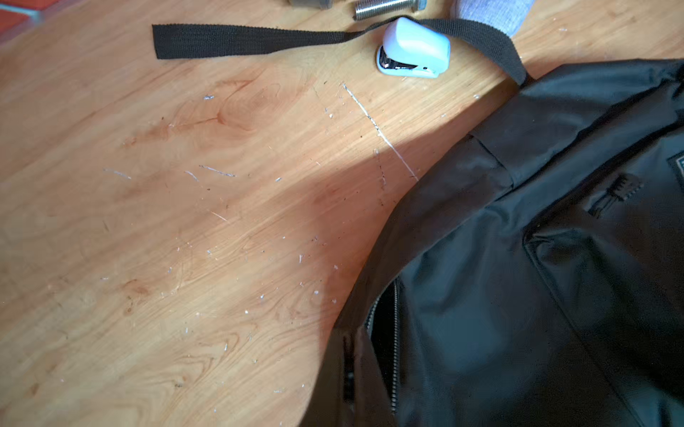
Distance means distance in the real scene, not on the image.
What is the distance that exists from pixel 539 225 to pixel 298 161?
0.222 m

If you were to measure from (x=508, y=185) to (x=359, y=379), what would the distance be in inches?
6.99

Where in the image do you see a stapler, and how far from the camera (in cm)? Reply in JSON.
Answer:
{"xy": [414, 49], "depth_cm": 19.5}

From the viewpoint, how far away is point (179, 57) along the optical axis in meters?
0.221

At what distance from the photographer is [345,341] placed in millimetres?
89

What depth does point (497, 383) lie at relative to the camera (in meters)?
0.208

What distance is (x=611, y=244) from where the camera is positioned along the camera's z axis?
0.195 meters

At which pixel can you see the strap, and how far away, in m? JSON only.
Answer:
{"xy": [241, 38], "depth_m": 0.219}

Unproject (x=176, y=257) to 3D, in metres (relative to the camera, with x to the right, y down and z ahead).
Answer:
(-0.152, 0.043, 0.214)

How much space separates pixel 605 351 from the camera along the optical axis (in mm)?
207

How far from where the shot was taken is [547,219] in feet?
0.690

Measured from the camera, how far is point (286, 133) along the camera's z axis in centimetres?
22.1

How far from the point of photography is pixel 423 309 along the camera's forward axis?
0.204 meters

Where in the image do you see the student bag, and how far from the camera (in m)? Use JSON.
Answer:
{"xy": [518, 278], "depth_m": 0.216}

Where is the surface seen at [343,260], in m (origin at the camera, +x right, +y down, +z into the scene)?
(-0.002, 0.046, 0.217)

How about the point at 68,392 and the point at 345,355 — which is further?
the point at 68,392

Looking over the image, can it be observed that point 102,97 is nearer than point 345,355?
No

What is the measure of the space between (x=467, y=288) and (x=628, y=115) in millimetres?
186

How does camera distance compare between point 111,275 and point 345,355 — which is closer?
point 345,355

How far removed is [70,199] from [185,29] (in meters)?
0.177
